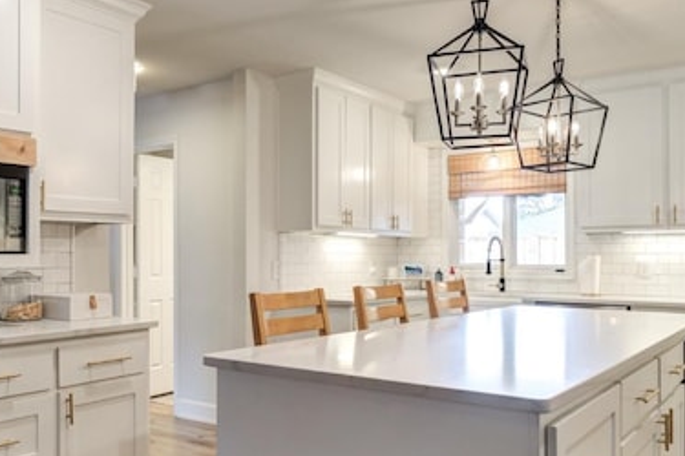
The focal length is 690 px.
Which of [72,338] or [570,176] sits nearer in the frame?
[72,338]

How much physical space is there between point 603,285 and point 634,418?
3.45m

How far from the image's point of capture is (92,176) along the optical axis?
3.14 m

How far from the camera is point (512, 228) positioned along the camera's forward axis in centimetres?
585

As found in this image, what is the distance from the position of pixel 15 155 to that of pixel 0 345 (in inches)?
29.7

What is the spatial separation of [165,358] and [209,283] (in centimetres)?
150

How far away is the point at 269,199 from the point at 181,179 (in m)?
0.71

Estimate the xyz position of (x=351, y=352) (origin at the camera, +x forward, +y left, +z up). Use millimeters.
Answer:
(1911, -23, -346)

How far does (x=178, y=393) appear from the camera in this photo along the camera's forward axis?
4.98m

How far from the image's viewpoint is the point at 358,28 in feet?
12.9

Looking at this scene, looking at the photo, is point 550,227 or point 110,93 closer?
point 110,93

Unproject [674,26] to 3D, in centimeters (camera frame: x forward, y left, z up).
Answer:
(398, -181, 110)

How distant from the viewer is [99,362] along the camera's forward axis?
9.17ft

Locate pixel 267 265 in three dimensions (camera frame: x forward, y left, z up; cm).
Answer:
(474, 52, -26)

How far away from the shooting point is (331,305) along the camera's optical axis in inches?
187

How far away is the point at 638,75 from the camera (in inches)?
193

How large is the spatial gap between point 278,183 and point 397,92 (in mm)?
1311

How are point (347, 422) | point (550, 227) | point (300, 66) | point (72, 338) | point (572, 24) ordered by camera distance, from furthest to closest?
point (550, 227) > point (300, 66) > point (572, 24) > point (72, 338) > point (347, 422)

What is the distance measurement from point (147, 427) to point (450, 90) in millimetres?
3234

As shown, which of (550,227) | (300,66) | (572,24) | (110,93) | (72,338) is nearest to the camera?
(72,338)

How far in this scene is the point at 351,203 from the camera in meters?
5.06

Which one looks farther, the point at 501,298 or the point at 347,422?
the point at 501,298

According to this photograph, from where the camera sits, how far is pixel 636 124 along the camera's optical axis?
4901mm
